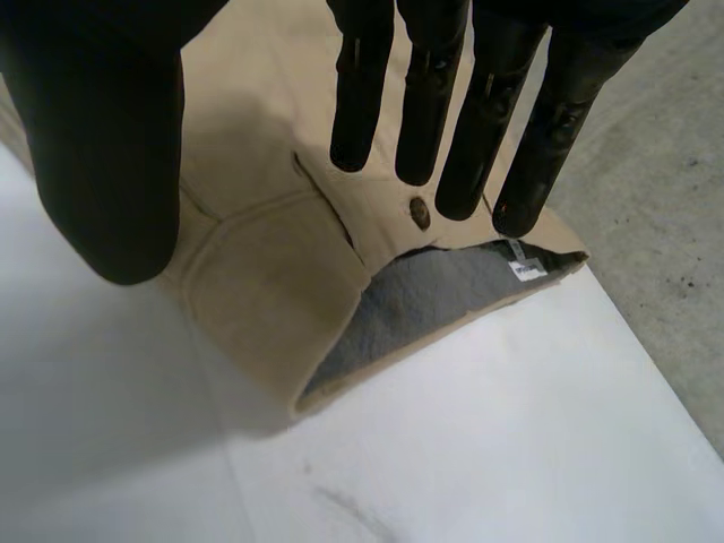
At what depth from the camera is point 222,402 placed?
12.4cm

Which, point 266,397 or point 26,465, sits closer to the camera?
point 26,465

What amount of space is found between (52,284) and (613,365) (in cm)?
41.1

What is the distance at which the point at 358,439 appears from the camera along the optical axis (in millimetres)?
148

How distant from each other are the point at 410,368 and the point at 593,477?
140 millimetres

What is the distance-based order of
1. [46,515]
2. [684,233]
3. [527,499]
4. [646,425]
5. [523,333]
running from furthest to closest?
[684,233], [646,425], [523,333], [527,499], [46,515]

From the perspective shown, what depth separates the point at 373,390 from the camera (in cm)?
16.5

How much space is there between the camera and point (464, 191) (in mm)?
141

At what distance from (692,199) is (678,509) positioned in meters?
0.343

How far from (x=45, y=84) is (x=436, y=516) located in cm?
15.9

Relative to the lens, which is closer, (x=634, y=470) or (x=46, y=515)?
(x=46, y=515)

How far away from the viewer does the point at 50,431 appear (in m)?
0.094

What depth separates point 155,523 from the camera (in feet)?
0.320

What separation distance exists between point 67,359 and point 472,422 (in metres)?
0.156

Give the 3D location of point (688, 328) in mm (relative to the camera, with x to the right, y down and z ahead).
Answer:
(369, 68, 492)

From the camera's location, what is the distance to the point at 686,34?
49.3cm

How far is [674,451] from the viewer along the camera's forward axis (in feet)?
1.208

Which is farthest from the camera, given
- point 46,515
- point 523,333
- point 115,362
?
point 523,333

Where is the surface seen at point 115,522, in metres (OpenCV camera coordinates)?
(-0.051, 0.054, 0.093)

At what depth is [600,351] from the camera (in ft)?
1.243

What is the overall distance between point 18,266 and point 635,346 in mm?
545

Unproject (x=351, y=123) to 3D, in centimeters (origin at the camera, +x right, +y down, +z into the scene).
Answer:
(-0.2, -4.9, 15.1)

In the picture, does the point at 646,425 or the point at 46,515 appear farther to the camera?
the point at 646,425
